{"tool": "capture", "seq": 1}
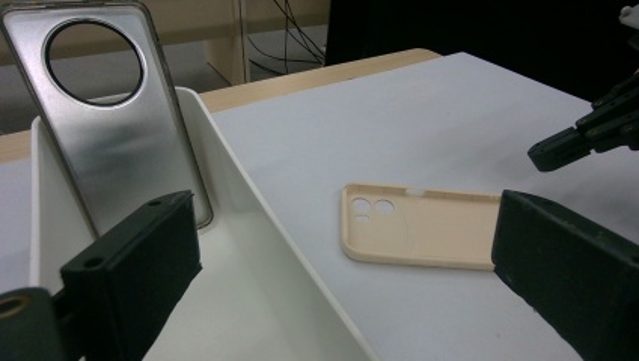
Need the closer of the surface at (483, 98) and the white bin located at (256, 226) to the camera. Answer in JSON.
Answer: {"result": "white bin located at (256, 226)"}
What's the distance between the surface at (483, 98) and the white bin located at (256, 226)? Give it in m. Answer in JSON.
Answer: {"result_m": 0.436}
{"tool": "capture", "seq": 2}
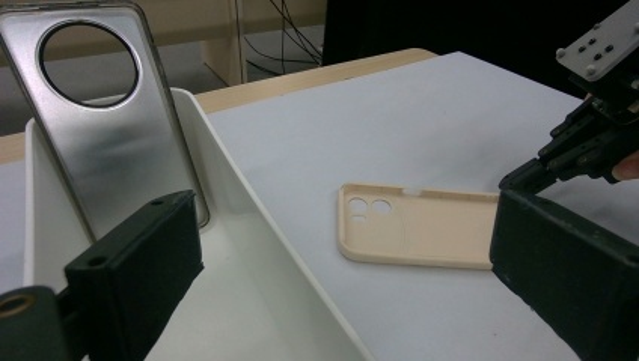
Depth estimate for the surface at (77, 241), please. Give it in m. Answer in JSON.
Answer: {"result_m": 0.192}
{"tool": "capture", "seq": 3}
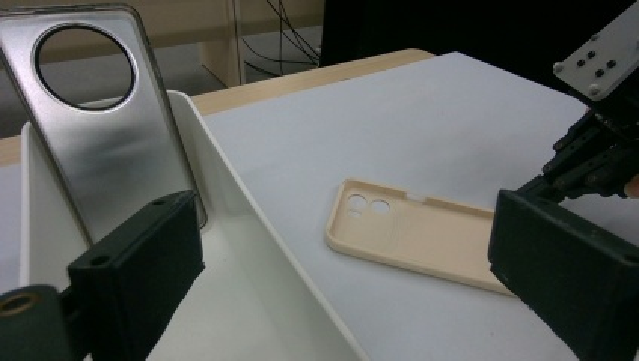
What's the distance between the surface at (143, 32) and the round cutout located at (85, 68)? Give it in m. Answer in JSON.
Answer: {"result_m": 2.383}
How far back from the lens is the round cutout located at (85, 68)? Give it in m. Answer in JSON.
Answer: {"result_m": 2.065}
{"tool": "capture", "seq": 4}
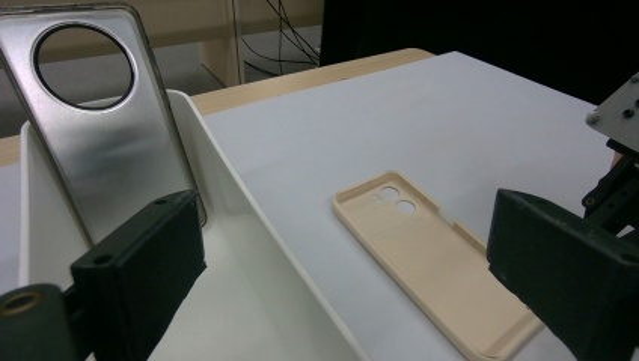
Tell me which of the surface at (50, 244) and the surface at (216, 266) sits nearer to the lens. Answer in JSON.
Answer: {"result": "surface at (50, 244)"}
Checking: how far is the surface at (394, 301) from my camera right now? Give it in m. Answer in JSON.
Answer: {"result_m": 0.227}
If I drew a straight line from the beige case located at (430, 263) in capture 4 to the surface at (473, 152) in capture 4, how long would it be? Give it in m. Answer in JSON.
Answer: {"result_m": 0.184}
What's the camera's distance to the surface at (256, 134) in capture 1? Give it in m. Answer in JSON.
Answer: {"result_m": 0.372}
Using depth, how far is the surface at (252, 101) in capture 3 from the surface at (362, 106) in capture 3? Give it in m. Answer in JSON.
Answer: {"result_m": 0.159}
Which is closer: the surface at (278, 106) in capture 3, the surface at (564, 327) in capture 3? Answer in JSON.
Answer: {"result": "surface at (564, 327) in capture 3"}
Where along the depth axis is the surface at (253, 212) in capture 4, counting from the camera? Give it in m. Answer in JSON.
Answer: {"result_m": 0.158}
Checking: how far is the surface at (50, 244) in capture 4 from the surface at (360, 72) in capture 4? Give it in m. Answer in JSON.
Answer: {"result_m": 0.515}
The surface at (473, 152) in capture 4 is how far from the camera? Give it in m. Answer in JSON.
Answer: {"result_m": 0.379}
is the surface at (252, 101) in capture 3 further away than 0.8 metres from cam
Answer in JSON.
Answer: {"result": false}
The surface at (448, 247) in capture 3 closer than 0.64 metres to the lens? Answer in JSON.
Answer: {"result": true}
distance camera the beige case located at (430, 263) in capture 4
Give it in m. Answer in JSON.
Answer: {"result_m": 0.253}
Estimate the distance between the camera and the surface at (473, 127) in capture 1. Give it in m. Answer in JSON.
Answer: {"result_m": 0.421}
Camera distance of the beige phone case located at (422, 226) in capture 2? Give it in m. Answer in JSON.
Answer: {"result_m": 0.283}
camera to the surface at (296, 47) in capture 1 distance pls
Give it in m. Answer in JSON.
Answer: {"result_m": 1.987}
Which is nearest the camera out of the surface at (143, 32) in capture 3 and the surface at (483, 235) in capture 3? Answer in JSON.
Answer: {"result": "surface at (143, 32) in capture 3"}
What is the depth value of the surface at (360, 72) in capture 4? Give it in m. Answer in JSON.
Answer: {"result_m": 0.576}
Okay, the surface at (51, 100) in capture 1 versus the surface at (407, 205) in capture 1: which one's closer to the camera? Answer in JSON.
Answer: {"result": "surface at (51, 100) in capture 1"}
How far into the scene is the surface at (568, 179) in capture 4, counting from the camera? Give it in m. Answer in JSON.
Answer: {"result_m": 0.351}
